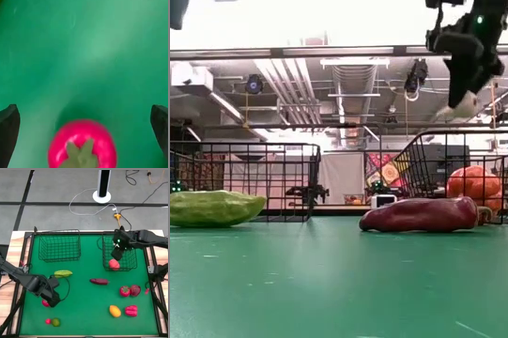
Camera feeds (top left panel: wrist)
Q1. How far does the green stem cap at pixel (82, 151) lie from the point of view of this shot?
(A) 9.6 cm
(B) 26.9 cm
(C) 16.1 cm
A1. (C)

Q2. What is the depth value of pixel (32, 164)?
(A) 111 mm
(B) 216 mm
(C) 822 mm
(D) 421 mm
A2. (B)

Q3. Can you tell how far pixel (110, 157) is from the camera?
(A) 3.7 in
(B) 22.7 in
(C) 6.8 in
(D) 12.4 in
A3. (C)

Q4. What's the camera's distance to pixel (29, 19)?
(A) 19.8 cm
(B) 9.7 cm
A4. (A)

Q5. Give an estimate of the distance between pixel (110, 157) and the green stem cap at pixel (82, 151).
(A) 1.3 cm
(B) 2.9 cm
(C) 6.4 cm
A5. (B)

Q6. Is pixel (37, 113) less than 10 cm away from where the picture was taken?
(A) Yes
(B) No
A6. (B)

